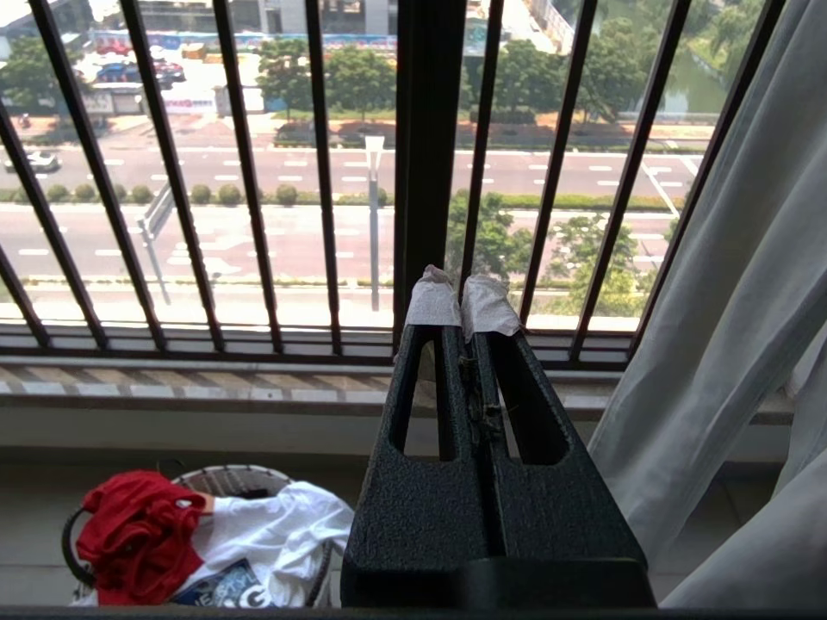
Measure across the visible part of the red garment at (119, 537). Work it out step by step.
Real size ≈ 15.5 cm
Opposite edges: (80, 535), (190, 541)
Size in pixels = √((190 - 80)² + (541 - 535)²) = 110 px
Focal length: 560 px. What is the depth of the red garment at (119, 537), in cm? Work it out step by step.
Distance from the camera = focal length · real size / size in pixels = 560 · 15.5 / 110 = 78.9 cm
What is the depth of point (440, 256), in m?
1.07
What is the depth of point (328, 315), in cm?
121.6
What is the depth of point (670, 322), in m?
0.64
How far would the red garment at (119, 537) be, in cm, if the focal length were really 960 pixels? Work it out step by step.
Distance from the camera = focal length · real size / size in pixels = 960 · 15.5 / 110 = 135.3 cm
